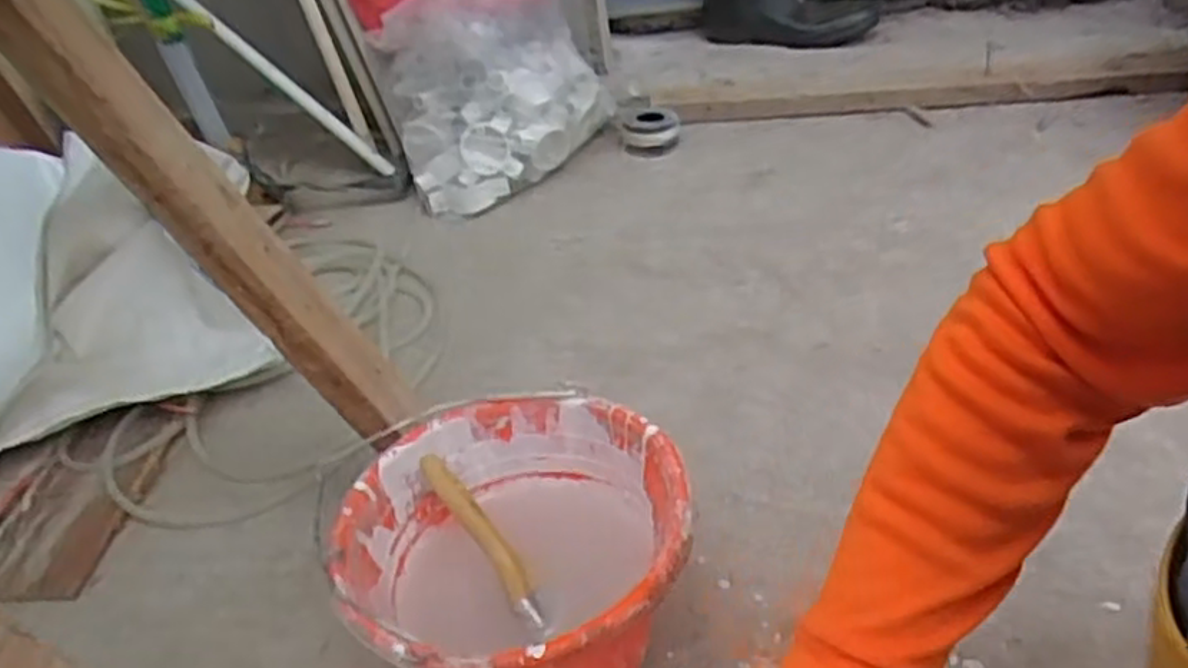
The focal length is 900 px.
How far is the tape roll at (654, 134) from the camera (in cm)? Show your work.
Endpoints: (619, 131), (681, 131)
Actual span: about 9.2 cm
Span in pixels = 681 - 619 = 62 px
Depth = focal length * actual span / span in pixels = 900 * 9.2 / 62 = 133.5 cm
